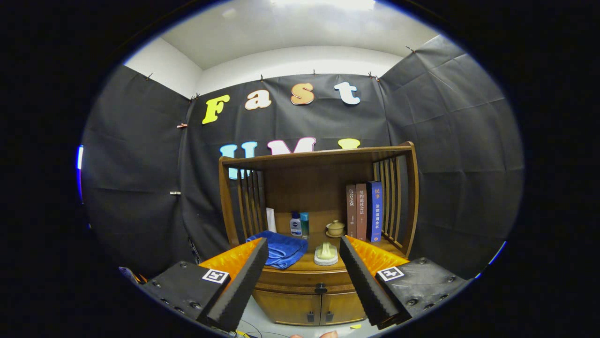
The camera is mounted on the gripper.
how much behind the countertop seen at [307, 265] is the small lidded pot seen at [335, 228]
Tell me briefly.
Around 19.8 centimeters deeper.

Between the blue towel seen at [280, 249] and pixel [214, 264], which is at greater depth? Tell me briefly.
The blue towel seen at [280, 249] is farther.

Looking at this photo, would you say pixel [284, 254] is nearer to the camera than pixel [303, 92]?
yep

